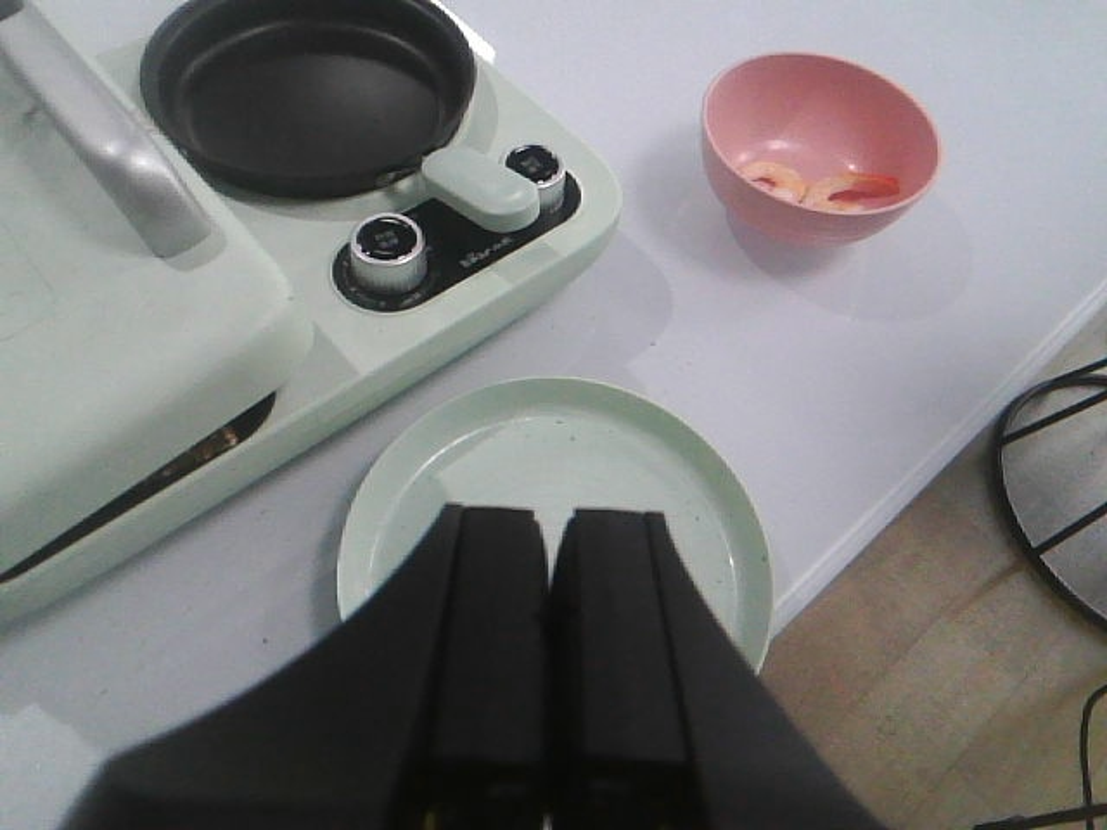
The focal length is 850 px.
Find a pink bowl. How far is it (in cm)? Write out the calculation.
Location: (813, 113)
Edge pixels: (703, 149), (940, 149)
Span in the image = 940 - 703 = 237 px
Actual span ≈ 13.4 cm
Distance = focal length × actual span / span in the image = 850 × 13.4 / 237 = 48.1 cm
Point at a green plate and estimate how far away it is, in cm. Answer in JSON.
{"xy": [550, 448], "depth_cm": 40.9}
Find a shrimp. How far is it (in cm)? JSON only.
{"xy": [839, 194], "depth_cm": 51.1}
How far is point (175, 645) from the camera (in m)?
0.35
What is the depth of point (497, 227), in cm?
36.2
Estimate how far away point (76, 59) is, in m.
0.31
